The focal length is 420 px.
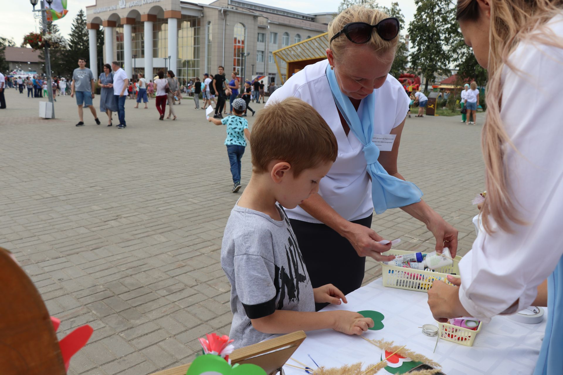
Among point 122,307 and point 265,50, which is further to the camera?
point 265,50

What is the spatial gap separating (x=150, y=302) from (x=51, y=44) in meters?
13.8

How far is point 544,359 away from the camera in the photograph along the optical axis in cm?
109

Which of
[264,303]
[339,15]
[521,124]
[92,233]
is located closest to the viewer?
[521,124]

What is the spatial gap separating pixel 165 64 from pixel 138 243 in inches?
2033

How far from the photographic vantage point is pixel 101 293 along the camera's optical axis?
128 inches

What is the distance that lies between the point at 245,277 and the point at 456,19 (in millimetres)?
877

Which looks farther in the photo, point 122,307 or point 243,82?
point 243,82

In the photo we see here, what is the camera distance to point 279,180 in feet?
4.47

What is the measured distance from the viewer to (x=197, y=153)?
9.12 metres

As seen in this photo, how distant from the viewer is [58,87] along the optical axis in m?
36.8

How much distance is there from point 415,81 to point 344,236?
24402 mm

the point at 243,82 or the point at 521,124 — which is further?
the point at 243,82

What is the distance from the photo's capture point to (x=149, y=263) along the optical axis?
379 centimetres

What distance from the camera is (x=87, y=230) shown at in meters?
4.48

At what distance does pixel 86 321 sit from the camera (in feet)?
9.43

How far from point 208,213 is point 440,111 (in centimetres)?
2597

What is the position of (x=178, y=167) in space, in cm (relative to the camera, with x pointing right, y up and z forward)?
(-187, 37, 771)

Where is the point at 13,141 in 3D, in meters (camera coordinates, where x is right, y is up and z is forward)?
(-6.09, 1.06, 9.61)

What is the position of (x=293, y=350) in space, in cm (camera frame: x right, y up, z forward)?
(3, -40, 103)

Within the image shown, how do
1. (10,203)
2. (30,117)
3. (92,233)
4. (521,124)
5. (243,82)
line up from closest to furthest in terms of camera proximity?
1. (521,124)
2. (92,233)
3. (10,203)
4. (30,117)
5. (243,82)

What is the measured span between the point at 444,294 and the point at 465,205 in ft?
18.0

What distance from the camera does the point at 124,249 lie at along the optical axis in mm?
4047
